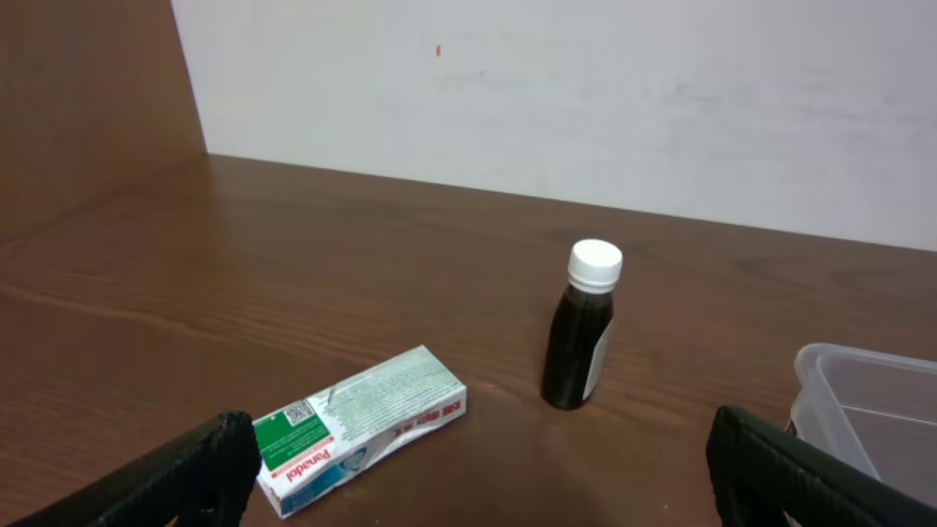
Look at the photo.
Ignore everything else; how wide is the white cap seen at (595, 265)? 3 centimetres
Distance of the white-and-green Panadol box seen at (359, 425) relative to the white cap seen at (595, 265)? 16 centimetres
